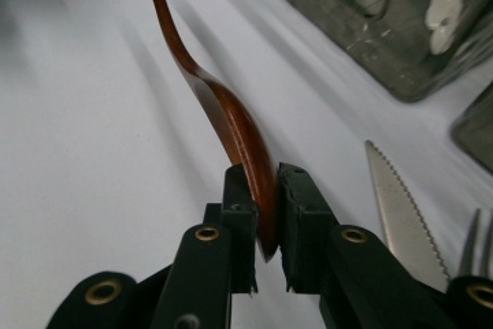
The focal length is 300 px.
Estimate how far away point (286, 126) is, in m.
0.160
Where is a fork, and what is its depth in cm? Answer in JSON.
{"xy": [490, 237], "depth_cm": 12.2}
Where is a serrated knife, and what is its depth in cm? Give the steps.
Pixel: (399, 211)
Edges: (382, 226), (418, 209)
Apparent size = √((418 − 382)² + (226 − 209)²) = 40 px
True size ≈ 1.8 cm
Depth = focal length × true size / apparent size = 300 × 1.8 / 40 = 13.5 cm
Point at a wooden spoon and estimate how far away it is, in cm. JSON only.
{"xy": [232, 124], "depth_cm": 9.0}
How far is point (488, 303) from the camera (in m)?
0.053
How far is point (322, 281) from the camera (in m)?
0.073
